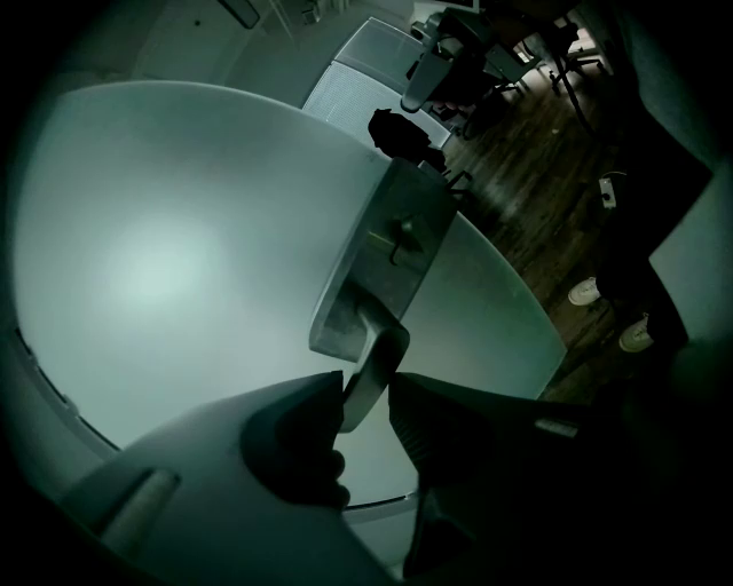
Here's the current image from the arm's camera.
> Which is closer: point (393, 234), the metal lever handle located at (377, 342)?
the metal lever handle located at (377, 342)
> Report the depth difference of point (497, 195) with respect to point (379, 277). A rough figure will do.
103 centimetres
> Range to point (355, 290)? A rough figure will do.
12 centimetres
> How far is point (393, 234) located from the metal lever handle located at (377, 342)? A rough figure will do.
8 centimetres
